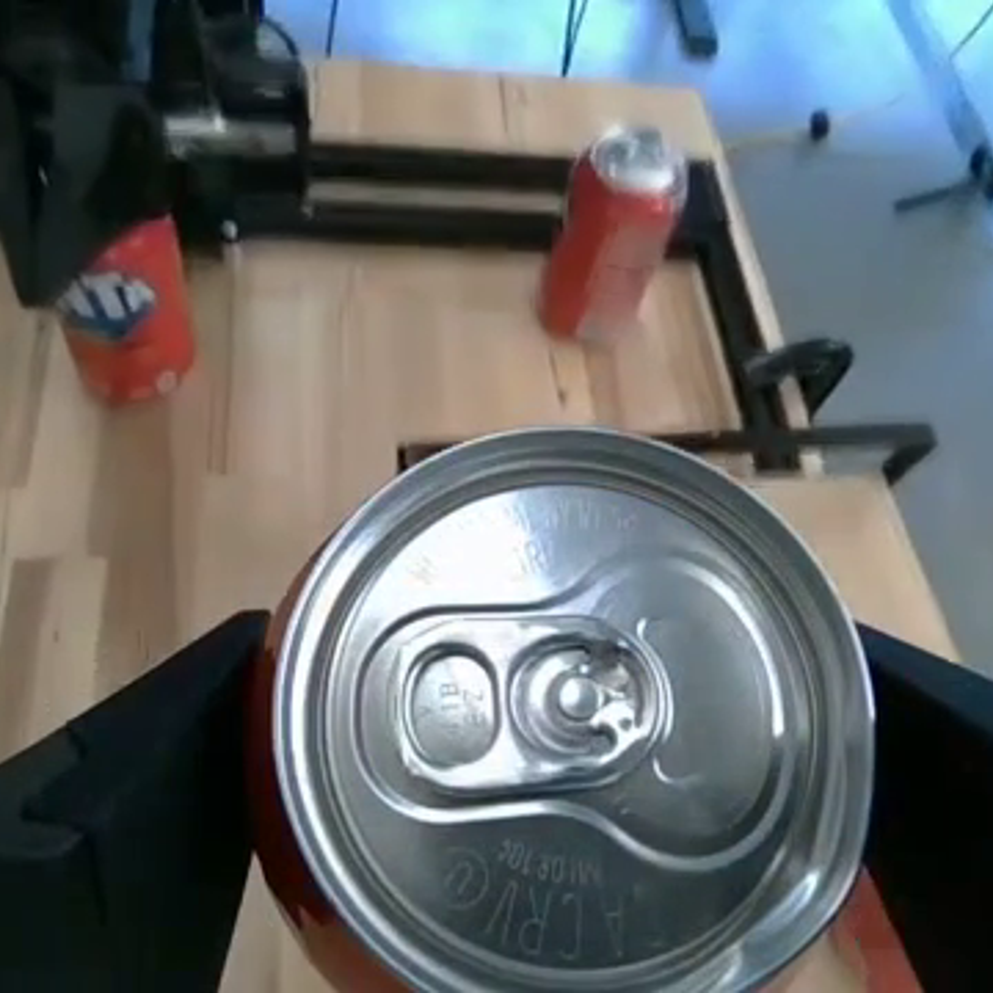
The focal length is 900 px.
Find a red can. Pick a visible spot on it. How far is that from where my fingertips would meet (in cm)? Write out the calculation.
Where the fingertips would meet: pixel (565, 648), depth ~ 10.9 cm
Red can: pixel (122, 304), depth ~ 42.1 cm
Forward = object depth - fingertip depth = 42.1 - 10.9 = 31.2 cm
Right of the fingertips ~ -17.8 cm
Down from the fingertips ~ -10.9 cm
Total distance = sqrt(forward**2 + right**2 + down**2) = sqrt(31.2**2 + (-17.8)**2 + (-10.9)**2) = 37.5 cm
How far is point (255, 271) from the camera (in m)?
0.553
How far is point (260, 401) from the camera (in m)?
0.507
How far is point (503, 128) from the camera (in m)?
0.650
